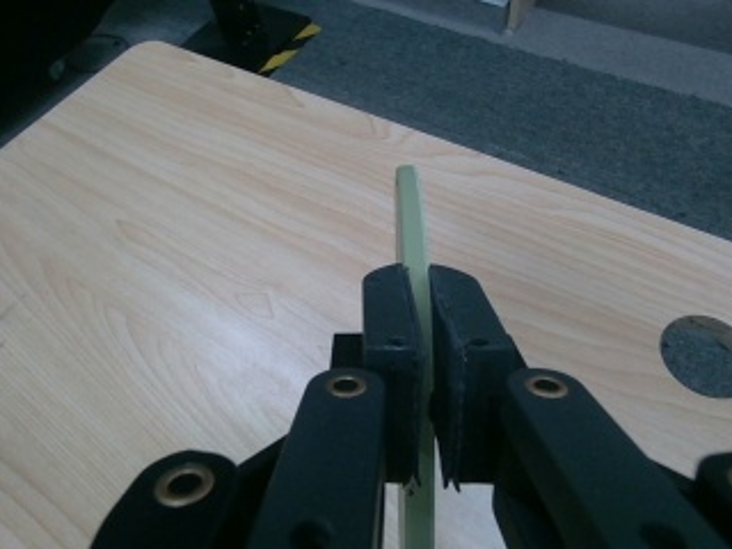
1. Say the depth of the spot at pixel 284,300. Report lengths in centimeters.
32.3 cm
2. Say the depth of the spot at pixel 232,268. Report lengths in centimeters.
34.1 cm
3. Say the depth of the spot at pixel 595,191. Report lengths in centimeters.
108.4 cm
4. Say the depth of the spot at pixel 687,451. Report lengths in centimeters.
25.0 cm
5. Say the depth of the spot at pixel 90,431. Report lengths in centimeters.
29.1 cm
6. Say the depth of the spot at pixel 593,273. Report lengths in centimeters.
31.0 cm
